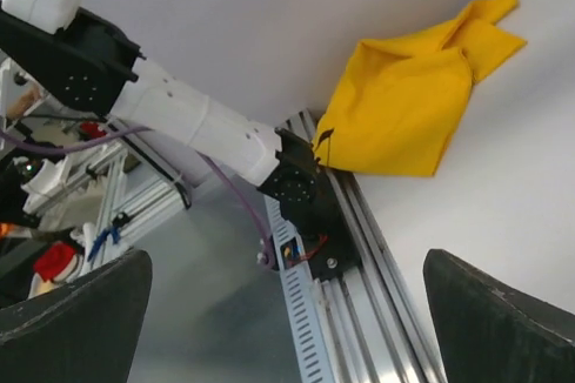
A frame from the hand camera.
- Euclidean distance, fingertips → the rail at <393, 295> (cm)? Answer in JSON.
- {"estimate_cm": 41.8}
